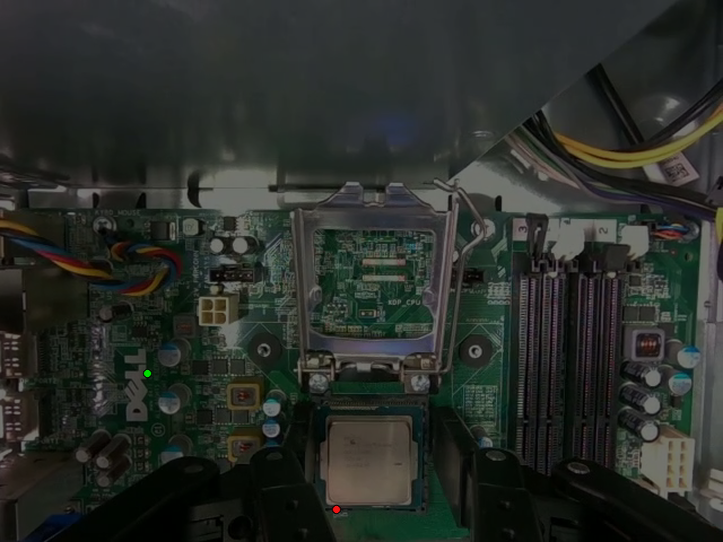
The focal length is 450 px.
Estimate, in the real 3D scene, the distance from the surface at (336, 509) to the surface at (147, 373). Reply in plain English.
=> I'd say 83 millimeters.
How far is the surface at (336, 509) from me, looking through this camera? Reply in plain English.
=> The surface at (336, 509) sits about 159 millimeters away.
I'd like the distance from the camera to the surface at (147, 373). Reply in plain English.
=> It's 160 millimeters away.
